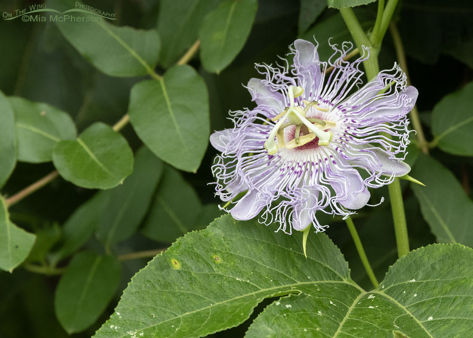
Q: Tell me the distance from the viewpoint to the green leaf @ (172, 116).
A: 0.279 m
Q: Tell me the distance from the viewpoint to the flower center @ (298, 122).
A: 0.241 m
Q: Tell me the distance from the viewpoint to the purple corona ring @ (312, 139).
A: 0.245 m
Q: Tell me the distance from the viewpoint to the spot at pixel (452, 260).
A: 0.230 m
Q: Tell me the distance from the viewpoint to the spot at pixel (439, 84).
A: 0.330 m
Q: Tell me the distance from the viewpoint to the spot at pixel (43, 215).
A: 0.370 m
